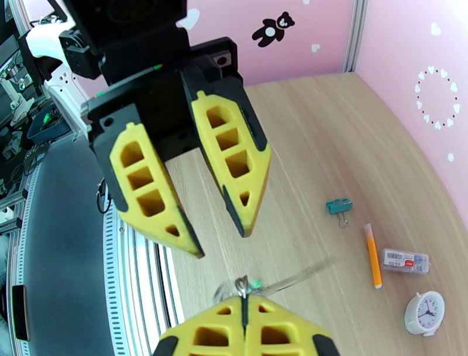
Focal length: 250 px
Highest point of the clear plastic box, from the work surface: 0.7 in
